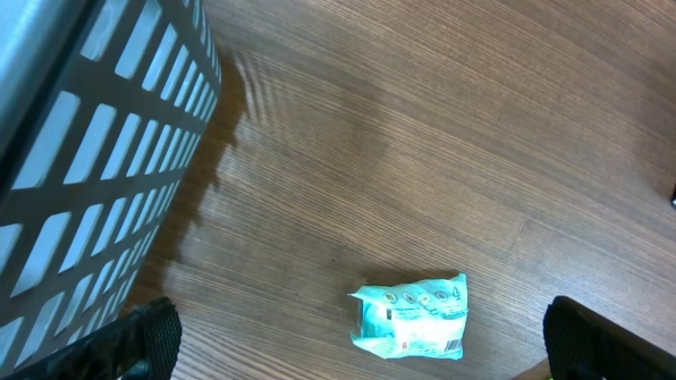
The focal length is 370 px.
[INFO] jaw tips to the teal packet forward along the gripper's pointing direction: 15.8 centimetres
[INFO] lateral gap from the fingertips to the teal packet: right by 4.1 centimetres
